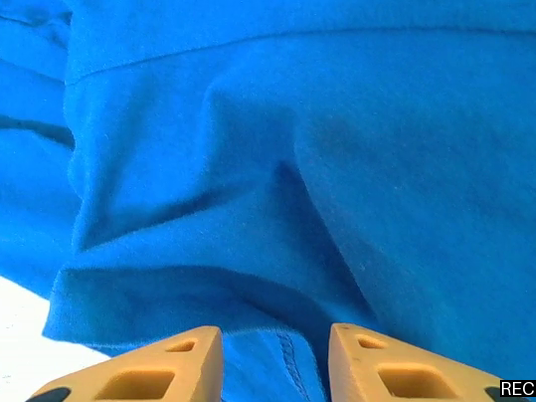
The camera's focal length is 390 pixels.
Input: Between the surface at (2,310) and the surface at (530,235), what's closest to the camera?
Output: The surface at (530,235).
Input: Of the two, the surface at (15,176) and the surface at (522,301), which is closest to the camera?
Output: The surface at (522,301).
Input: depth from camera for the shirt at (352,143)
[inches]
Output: 3.6 in.
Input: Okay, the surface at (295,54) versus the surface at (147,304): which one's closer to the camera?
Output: The surface at (295,54).
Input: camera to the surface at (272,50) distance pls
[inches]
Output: 3.9 in.
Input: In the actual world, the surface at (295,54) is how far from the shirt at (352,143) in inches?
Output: 1.0 in.
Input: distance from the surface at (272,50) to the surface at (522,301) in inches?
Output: 3.4 in.
